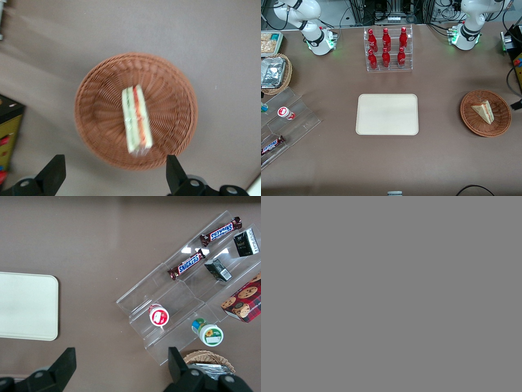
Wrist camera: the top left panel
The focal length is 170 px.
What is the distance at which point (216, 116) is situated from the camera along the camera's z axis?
44.8cm

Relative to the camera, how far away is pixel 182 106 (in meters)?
0.422

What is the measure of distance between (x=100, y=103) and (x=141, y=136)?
15.3cm

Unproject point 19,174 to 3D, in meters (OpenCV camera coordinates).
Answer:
(-0.352, 0.241, 0.538)

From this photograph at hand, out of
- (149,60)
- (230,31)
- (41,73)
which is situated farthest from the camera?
(41,73)

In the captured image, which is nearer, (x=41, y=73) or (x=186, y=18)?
(x=186, y=18)

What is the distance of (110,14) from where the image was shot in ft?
1.343

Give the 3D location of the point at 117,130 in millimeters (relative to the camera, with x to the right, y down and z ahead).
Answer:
(-34, 89, 466)

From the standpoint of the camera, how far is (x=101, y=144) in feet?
1.502

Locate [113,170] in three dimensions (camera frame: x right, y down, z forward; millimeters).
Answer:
(-51, 218, 511)

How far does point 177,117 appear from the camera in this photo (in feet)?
1.455

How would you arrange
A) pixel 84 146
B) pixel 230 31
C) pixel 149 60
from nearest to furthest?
pixel 149 60
pixel 230 31
pixel 84 146

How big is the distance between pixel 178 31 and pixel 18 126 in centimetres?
49.3

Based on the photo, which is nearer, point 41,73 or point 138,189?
point 41,73

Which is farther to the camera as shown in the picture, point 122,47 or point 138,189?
point 138,189

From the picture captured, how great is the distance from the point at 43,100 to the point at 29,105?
0.046 meters

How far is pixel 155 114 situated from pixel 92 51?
228 millimetres

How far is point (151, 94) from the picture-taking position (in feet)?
1.427

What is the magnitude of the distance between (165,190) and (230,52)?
1.394 feet

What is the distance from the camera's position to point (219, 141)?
18.29 inches

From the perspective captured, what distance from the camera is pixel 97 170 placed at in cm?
51.5

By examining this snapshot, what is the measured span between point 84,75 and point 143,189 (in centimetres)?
37.8

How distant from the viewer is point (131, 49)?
16.72 inches
